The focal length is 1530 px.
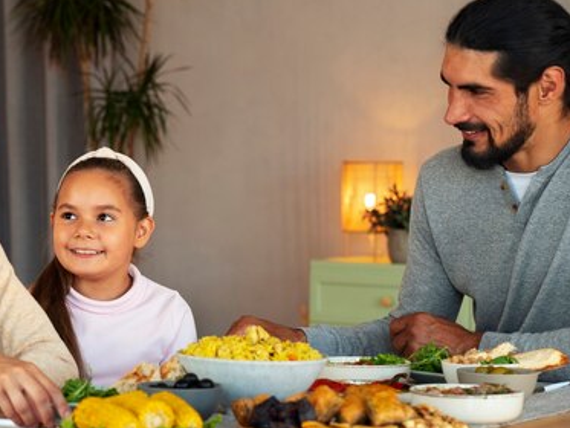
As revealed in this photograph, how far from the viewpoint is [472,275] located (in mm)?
3015

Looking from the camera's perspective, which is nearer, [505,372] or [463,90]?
[505,372]

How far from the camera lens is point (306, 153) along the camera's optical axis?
6.03 metres

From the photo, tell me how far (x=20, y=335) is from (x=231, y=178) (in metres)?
3.85

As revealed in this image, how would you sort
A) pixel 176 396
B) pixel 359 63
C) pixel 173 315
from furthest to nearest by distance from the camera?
1. pixel 359 63
2. pixel 173 315
3. pixel 176 396

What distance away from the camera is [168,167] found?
20.9 feet

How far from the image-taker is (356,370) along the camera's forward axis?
7.48 ft

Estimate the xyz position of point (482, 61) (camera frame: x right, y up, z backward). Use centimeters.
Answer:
(38, 29, -299)

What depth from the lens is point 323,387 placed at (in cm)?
183

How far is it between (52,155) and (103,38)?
1.80 feet

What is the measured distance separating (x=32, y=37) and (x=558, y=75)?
377cm

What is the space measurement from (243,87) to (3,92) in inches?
43.3

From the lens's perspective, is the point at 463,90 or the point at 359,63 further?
the point at 359,63

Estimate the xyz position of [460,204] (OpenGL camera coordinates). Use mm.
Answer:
(347, 20, -3042)

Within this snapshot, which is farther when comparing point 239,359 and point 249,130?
point 249,130

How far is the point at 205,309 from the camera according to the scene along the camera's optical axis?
6.35 m

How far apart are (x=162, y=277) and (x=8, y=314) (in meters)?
4.05

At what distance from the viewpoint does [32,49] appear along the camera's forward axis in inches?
253

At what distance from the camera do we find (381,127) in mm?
5820

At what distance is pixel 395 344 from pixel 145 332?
0.49 meters

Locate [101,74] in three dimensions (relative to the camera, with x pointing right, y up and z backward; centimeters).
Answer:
(-77, 59, -643)

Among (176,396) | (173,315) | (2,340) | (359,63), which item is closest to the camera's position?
(176,396)

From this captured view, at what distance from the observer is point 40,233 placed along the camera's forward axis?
6500mm
